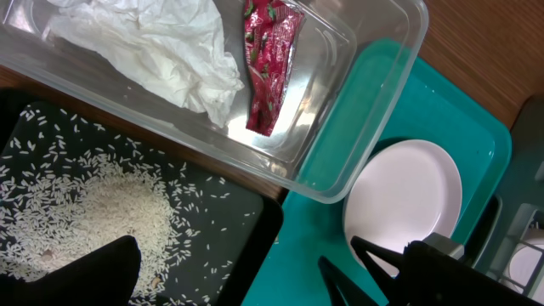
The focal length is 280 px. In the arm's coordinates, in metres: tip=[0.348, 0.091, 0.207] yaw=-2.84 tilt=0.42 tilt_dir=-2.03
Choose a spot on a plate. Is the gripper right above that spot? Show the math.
Plate: at (403, 200)
Going straight down, the gripper lands at: (213, 156)
Error right in the picture ≈ 0.256 m
Error up in the picture ≈ -0.071 m
Picture right, in the arm's axes = (cos(yaw), sin(yaw)) = (cos(-2.84), sin(-2.84)) = (-0.955, -0.297)
Picture up, in the arm's axes = (-sin(yaw), cos(yaw)) = (0.297, -0.955)
Move = error right * picture right + error up * picture up = 0.256 * (-0.955, -0.297) + (-0.071) * (0.297, -0.955) = (-0.266, -0.008) m
New position = tip + move = (0.348, 0.091) + (-0.266, -0.008) = (0.082, 0.083) m
Distance to move = sqrt((-0.266)^2 + (-0.008)^2) = 0.266 m
Lined up (within 0.02 m)? 0.266 >= 0.02, so no
